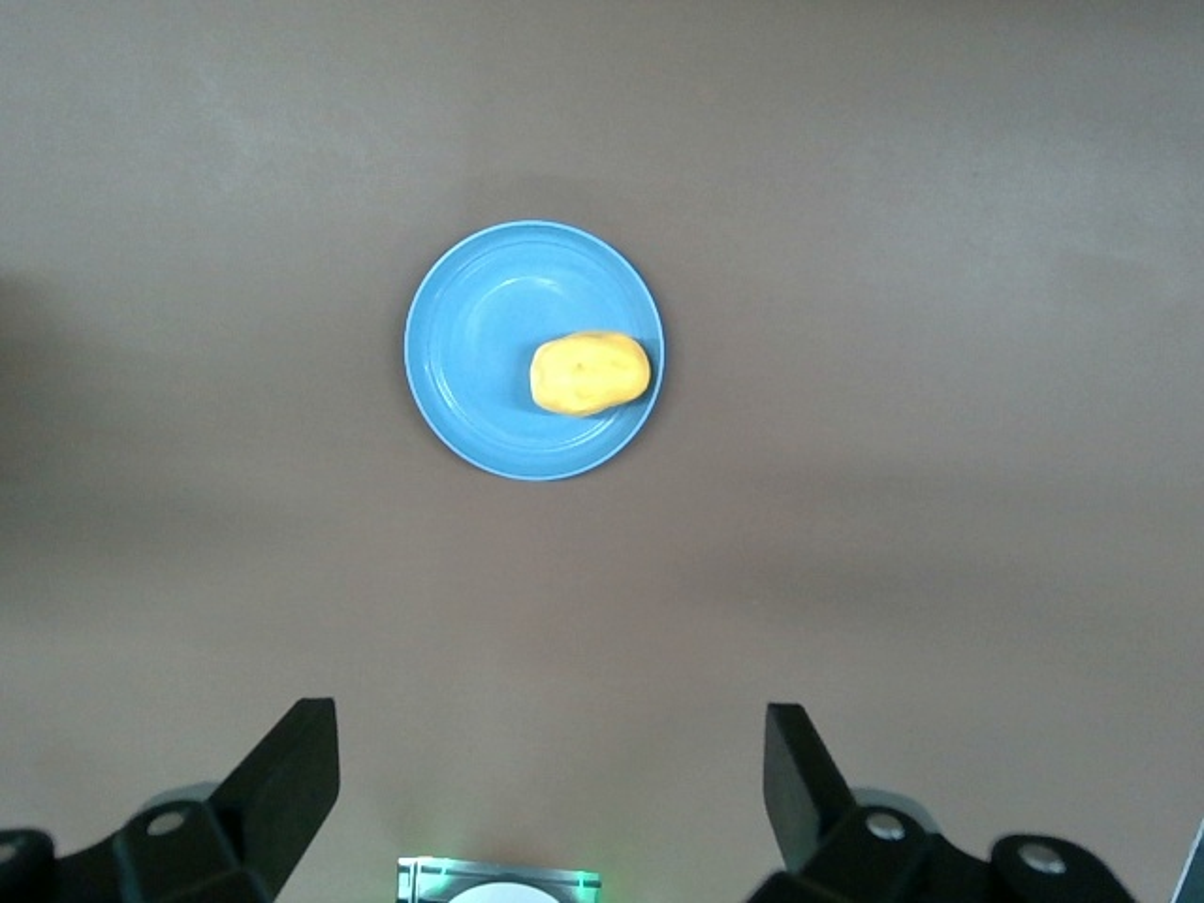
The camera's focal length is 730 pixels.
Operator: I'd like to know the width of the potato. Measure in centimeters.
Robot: 6.2
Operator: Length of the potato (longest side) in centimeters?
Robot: 9.1
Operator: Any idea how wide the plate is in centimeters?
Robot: 20.5
